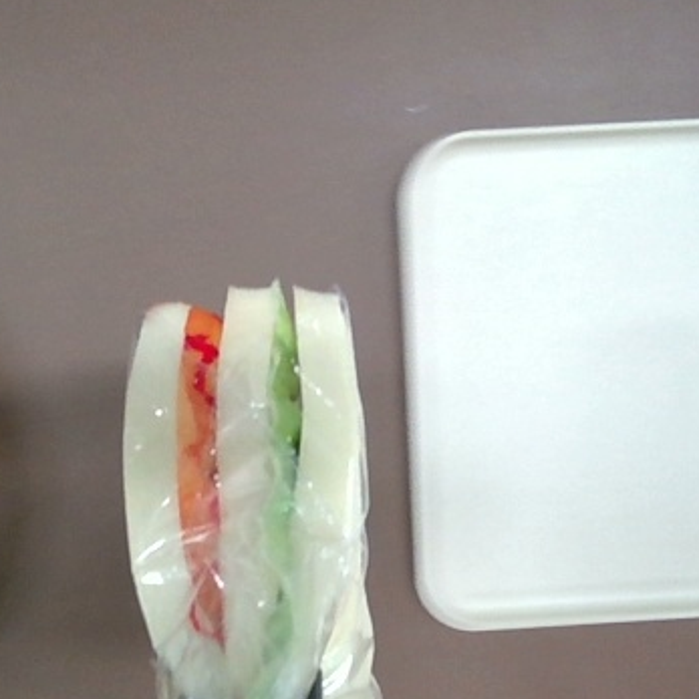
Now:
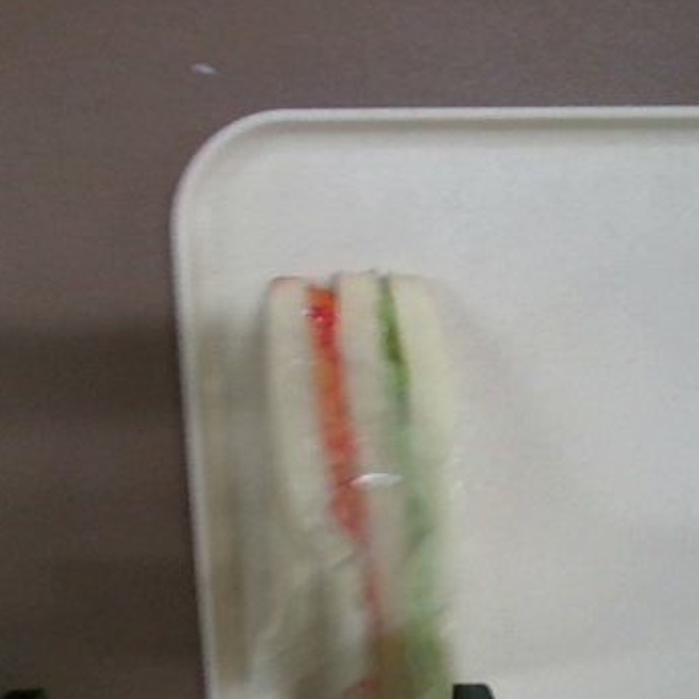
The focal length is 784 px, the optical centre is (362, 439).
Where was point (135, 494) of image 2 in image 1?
[369, 373]
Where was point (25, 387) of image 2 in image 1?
hidden
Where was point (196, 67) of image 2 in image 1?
[413, 106]
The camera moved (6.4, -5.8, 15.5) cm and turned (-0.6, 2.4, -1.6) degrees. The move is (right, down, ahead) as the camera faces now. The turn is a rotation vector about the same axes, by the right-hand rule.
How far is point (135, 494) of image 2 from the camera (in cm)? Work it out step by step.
In image 1: (369, 373)
Lens distortion: small
Without the rotation = (369, 373) rotated by (0.6, -2.4, 1.6) degrees = (338, 364)
Parallax in x = 338 - 135 = 203 px
Pixels from centre = 338 - 362 = -24 px
Depth = (focal length * move right - pixels from centre * move ahead) / parallax = (784 * 6.4 - (-24) * 15.5) / 203 = (5017.6 - (-372)) / 203 = 5389.6 / 203 = 26.5 cm
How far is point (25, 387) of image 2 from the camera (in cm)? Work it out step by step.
In image 1: hidden, so can't triangulate
Depth ≈ 25.4 cm
